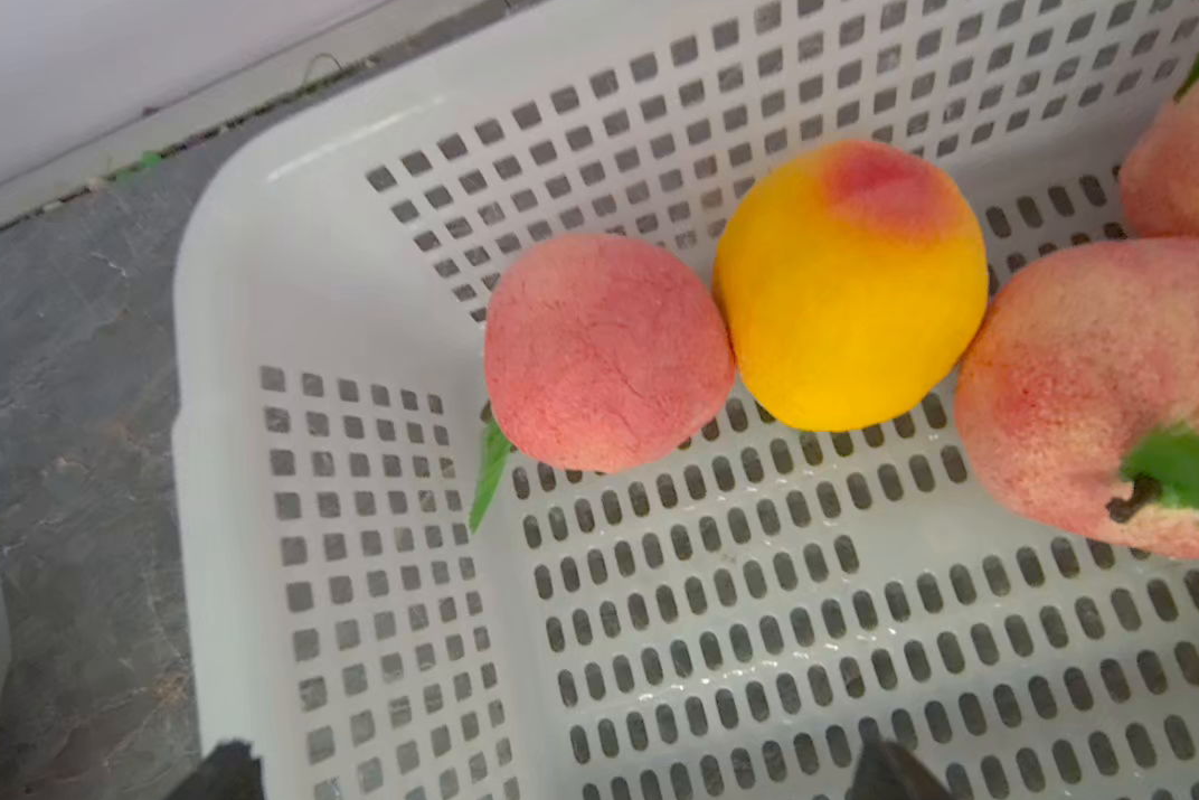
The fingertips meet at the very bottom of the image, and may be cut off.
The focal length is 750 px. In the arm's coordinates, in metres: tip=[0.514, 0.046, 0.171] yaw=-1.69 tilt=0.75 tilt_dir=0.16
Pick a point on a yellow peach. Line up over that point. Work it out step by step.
Yellow peach: pixel (851, 285)
Spot straight below the gripper: (675, 662)
Gap right in the picture ≈ 0.051 m
Gap up in the picture ≈ 0.088 m
Picture right, in the arm's axes = (cos(yaw), sin(yaw)) = (cos(-1.69), sin(-1.69)) = (-0.119, -0.993)
Picture up, in the arm's axes = (-sin(yaw), cos(yaw)) = (0.993, -0.119)
Move = gap right × picture right + gap up × picture up = 0.051 × (-0.119, -0.993) + 0.088 × (0.993, -0.119) = (0.081, -0.061) m
Goal = tip + move = (0.514, 0.046) + (0.081, -0.061) = (0.595, -0.015) m
Length of the move = √(0.081² + (-0.061)²) = 0.101 m
Lined up before moving (within 0.02 m)? 0.101 ≥ 0.02, so no
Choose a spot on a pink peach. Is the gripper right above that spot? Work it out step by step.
Pink peach: pixel (609, 353)
Spot straight below the gripper: (675, 662)
Gap right in the picture ≈ -0.007 m
Gap up in the picture ≈ 0.076 m
Picture right, in the arm's axes = (cos(yaw), sin(yaw)) = (cos(-1.69), sin(-1.69)) = (-0.119, -0.993)
Picture up, in the arm's axes = (-sin(yaw), cos(yaw)) = (0.993, -0.119)
Move = gap right × picture right + gap up × picture up = -0.007 × (-0.119, -0.993) + 0.076 × (0.993, -0.119) = (0.076, -0.002) m
Goal = tip + move = (0.514, 0.046) + (0.076, -0.002) = (0.590, 0.044) m
Length of the move = √(0.076² + (-0.002)²) = 0.076 m
Lined up (within 0.02 m)? 0.076 ≥ 0.02, so no
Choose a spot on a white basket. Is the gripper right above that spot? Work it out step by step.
White basket: pixel (223, 361)
Spot straight below the gripper: (675, 662)
Gap right in the picture ≈ -0.097 m
Gap up in the picture ≈ 0.071 m
Picture right, in the arm's axes = (cos(yaw), sin(yaw)) = (cos(-1.69), sin(-1.69)) = (-0.119, -0.993)
Picture up, in the arm's axes = (-sin(yaw), cos(yaw)) = (0.993, -0.119)
Move = gap right × picture right + gap up × picture up = -0.097 × (-0.119, -0.993) + 0.071 × (0.993, -0.119) = (0.082, 0.088) m
Goal = tip + move = (0.514, 0.046) + (0.082, 0.088) = (0.596, 0.134) m
Length of the move = √(0.082² + 0.088²) = 0.120 m
Lined up (within 0.02 m)? 0.120 ≥ 0.02, so no
